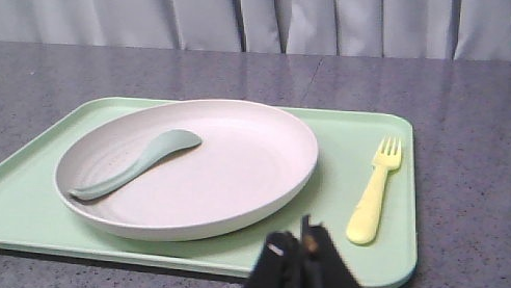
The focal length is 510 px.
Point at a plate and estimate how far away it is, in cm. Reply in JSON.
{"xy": [253, 161], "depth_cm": 49.1}
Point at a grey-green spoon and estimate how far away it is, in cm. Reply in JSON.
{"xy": [175, 140], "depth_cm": 50.1}
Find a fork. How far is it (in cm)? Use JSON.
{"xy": [365, 221], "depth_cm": 39.4}
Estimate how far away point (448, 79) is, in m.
0.684
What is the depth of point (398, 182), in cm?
45.6
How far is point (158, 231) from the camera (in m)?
0.355
